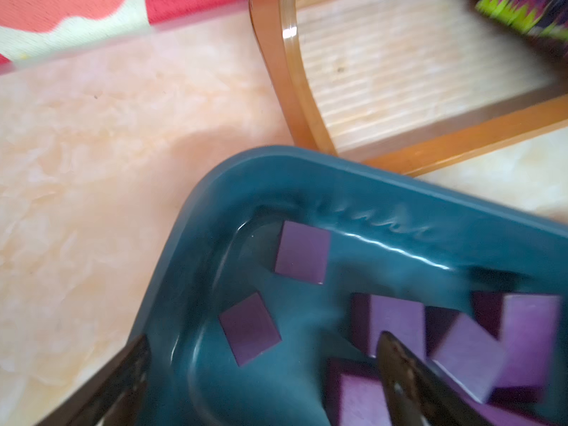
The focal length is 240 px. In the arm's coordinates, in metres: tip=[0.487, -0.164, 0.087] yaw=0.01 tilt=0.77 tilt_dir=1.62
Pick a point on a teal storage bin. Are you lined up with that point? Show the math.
Teal storage bin: pixel (204, 229)
Spot straight below the gripper: (263, 324)
Offset right in the picture ≈ -0.033 m
Offset up in the picture ≈ 0.048 m
Picture right, in the arm's axes = (cos(yaw), sin(yaw)) = (cos(0.01), sin(0.01)) = (1.000, 0.010)
Picture up, in the arm's axes = (-sin(yaw), cos(yaw)) = (-0.010, 1.000)
Move = offset right × picture right + offset up × picture up = -0.033 × (1.000, 0.010) + 0.048 × (-0.010, 1.000) = (-0.033, 0.048) m
Target = tip + move = (0.487, -0.164) + (-0.033, 0.048) = (0.454, -0.116) m
Distance to move = √((-0.033)² + 0.048²) = 0.058 m
Lined up (within 0.02 m)? 0.058 ≥ 0.02, so no
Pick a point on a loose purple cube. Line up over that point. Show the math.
Loose purple cube: pixel (250, 327)
Spot straight below the gripper: (263, 324)
Offset right in the picture ≈ -0.008 m
Offset up in the picture ≈ -0.002 m
Picture right, in the arm's axes = (cos(yaw), sin(yaw)) = (cos(0.01), sin(0.01)) = (1.000, 0.010)
Picture up, in the arm's axes = (-sin(yaw), cos(yaw)) = (-0.010, 1.000)
Move = offset right × picture right + offset up × picture up = -0.008 × (1.000, 0.010) + (-0.002) × (-0.010, 1.000) = (-0.008, -0.002) m
Target = tip + move = (0.487, -0.164) + (-0.008, -0.002) = (0.479, -0.166) m
Distance to move = √((-0.008)² + (-0.002)²) = 0.008 m
Lined up to begin with (within 0.02 m)? 0.008 < 0.02, so yes
